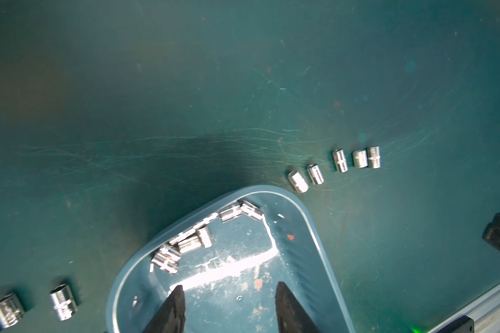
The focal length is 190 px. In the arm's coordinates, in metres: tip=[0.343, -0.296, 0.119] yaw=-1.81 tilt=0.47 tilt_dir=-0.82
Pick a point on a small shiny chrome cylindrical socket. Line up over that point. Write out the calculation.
Small shiny chrome cylindrical socket: pixel (62, 297)
Spot straight below the gripper: (205, 218)
Gap right in the image ≈ -0.124 m
Gap up in the image ≈ -0.055 m
Image right, in the arm's axes = (cos(yaw), sin(yaw)) = (cos(-1.81), sin(-1.81)) = (-0.237, -0.972)
Image up, in the arm's axes = (-sin(yaw), cos(yaw)) = (0.972, -0.237)
Move = gap right * image right + gap up * image up = -0.124 * (-0.237, -0.972) + (-0.055) * (0.972, -0.237) = (-0.024, 0.134) m
Target = tip + move = (0.343, -0.296) + (-0.024, 0.134) = (0.319, -0.162) m
Length of the move = sqrt((-0.024)^2 + 0.134^2) = 0.136 m
Lined up before moving (within 0.02 m)? 0.136 >= 0.02, so no
